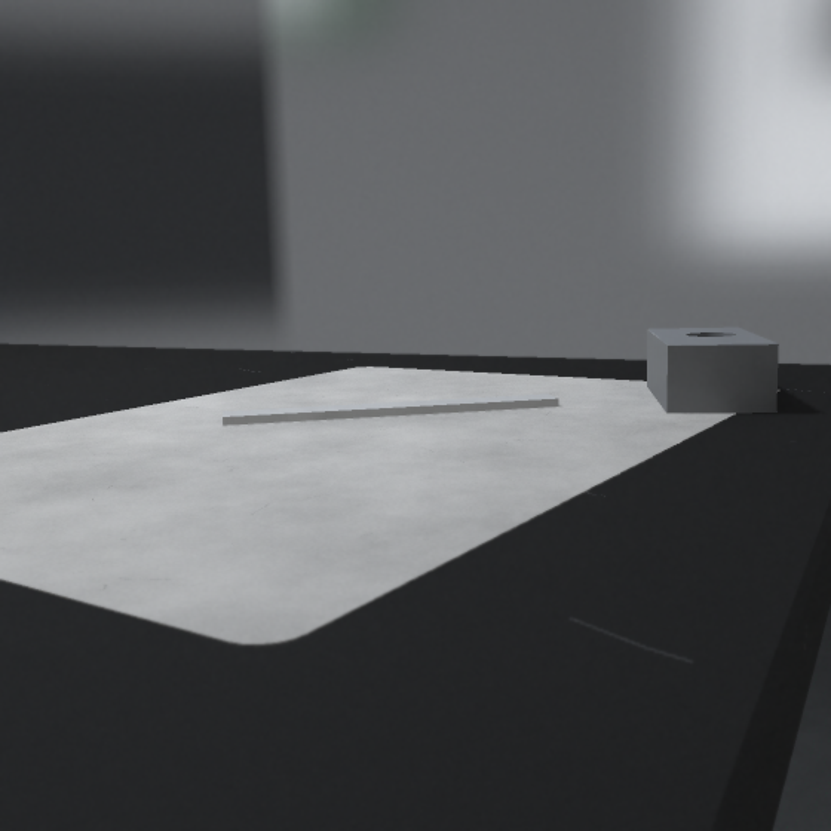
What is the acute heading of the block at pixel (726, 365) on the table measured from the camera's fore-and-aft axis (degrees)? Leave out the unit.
8
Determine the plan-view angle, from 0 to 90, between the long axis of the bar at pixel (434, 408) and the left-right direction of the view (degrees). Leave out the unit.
10
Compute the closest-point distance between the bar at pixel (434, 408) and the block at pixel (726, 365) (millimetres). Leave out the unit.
46
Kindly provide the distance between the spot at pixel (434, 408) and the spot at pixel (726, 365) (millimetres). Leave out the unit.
128
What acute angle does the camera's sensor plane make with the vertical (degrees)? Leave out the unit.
9
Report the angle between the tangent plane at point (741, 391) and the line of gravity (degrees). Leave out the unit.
0
